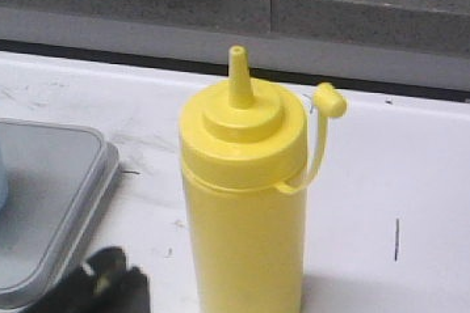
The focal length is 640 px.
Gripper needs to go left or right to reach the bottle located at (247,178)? left
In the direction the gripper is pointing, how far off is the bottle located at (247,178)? 164 mm
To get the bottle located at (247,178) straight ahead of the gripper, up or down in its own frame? down
